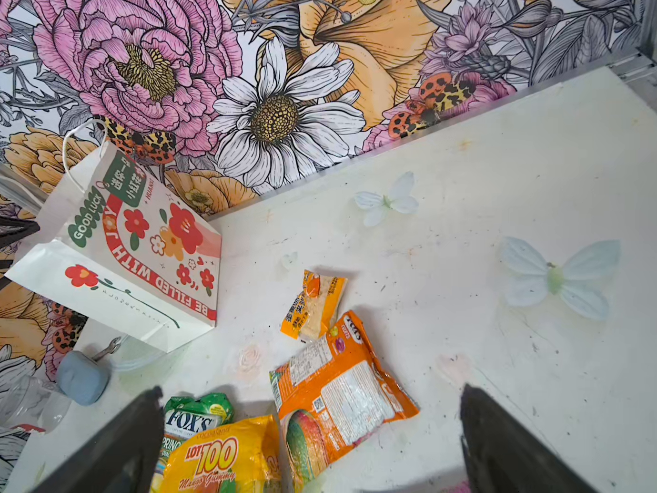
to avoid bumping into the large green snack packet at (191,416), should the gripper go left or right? right
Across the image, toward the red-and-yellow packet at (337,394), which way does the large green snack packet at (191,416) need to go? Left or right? right
